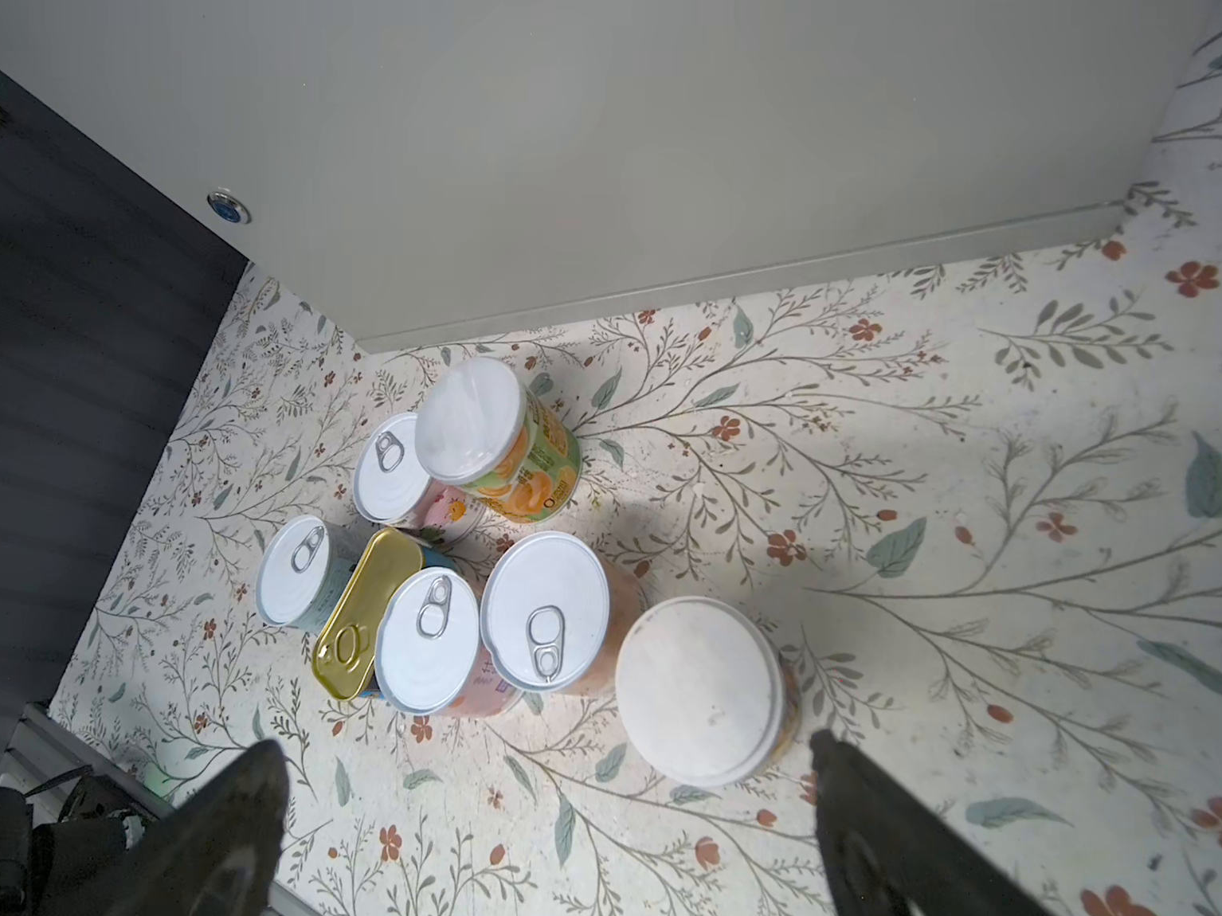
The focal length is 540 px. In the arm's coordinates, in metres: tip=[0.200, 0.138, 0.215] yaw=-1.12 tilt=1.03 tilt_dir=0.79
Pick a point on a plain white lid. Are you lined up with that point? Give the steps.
Plain white lid: at (695, 682)
Where the gripper would land if lowered straight down: (718, 766)
Error right in the picture ≈ -0.004 m
Error up in the picture ≈ 0.028 m
Picture right, in the arm's axes = (cos(yaw), sin(yaw)) = (cos(-1.12), sin(-1.12)) = (0.436, -0.900)
Picture up, in the arm's axes = (-sin(yaw), cos(yaw)) = (0.900, 0.436)
Move = error right × picture right + error up × picture up = -0.004 × (0.436, -0.900) + 0.028 × (0.900, 0.436) = (0.023, 0.016) m
Target = tip + move = (0.200, 0.138) + (0.023, 0.016) = (0.223, 0.154) m
Distance to move = √(0.023² + 0.016²) = 0.028 m
Lined up (within 0.02 m)? 0.028 ≥ 0.02, so no
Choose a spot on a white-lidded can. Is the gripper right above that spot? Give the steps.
White-lidded can: at (435, 671)
Where the gripper would land if lowered straight down: (718, 766)
Error right in the picture ≈ -0.149 m
Error up in the picture ≈ 0.043 m
Picture right, in the arm's axes = (cos(yaw), sin(yaw)) = (cos(-1.12), sin(-1.12)) = (0.436, -0.900)
Picture up, in the arm's axes = (-sin(yaw), cos(yaw)) = (0.900, 0.436)
Move = error right × picture right + error up × picture up = -0.149 × (0.436, -0.900) + 0.043 × (0.900, 0.436) = (-0.026, 0.153) m
Target = tip + move = (0.200, 0.138) + (-0.026, 0.153) = (0.174, 0.291) m
Distance to move = √((-0.026)² + 0.153²) = 0.155 m
Lined up (within 0.02 m)? 0.155 ≥ 0.02, so no
